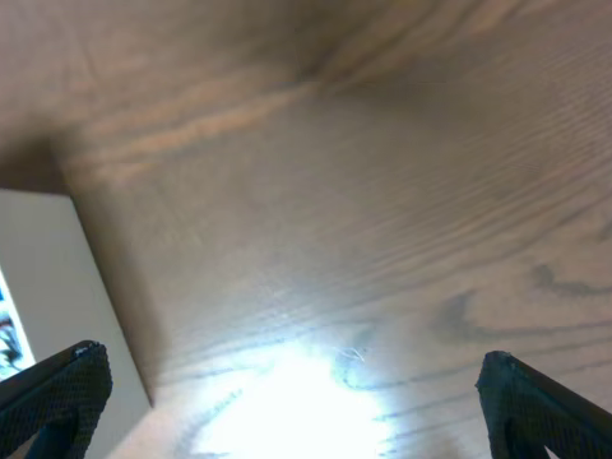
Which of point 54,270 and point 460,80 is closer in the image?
point 54,270

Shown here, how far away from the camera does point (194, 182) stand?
0.32 metres

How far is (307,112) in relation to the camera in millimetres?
320

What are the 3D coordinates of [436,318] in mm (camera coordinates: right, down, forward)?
(99, 67, 318)

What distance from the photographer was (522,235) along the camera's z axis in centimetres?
31.4

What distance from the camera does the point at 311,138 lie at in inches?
12.61

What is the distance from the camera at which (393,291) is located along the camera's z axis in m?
0.32

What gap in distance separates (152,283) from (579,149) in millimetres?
342

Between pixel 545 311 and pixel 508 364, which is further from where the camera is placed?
pixel 545 311

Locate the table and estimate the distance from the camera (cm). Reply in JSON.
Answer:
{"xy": [397, 191], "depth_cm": 31.8}

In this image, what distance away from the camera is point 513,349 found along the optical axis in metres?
0.32

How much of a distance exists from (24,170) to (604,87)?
456 mm

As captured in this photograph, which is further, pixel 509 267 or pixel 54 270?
pixel 509 267

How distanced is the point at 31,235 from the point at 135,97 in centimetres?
13.4

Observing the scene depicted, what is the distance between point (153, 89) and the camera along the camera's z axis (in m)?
0.33

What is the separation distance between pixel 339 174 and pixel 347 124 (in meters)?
0.04

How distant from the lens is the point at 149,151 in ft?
1.07

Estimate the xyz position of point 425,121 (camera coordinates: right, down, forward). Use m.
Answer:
(0.090, -0.082, 0.316)
